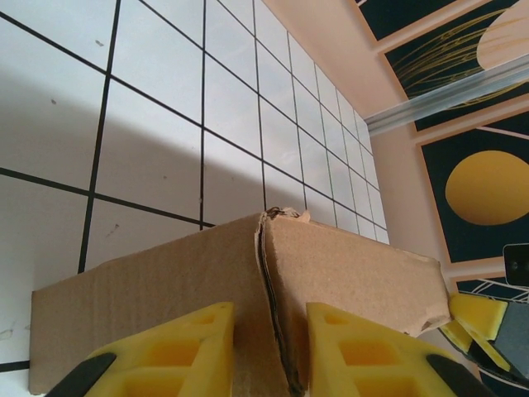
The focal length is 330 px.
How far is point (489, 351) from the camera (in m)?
0.262
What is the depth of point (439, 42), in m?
0.682
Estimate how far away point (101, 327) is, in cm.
13.7
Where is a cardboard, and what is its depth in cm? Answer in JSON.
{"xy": [270, 262], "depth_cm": 9.7}
